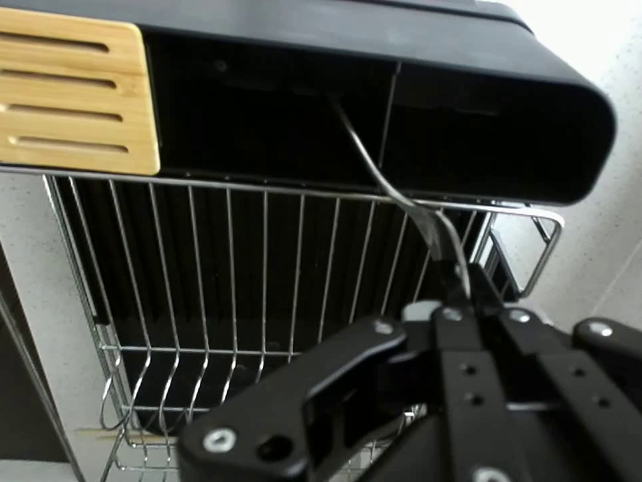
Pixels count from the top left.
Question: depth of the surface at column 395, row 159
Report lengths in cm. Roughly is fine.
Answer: 24

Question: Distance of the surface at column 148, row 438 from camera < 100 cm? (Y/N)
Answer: Y

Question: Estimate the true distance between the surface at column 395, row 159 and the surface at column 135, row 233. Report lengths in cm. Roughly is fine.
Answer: 22

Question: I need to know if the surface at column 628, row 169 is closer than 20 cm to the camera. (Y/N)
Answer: N

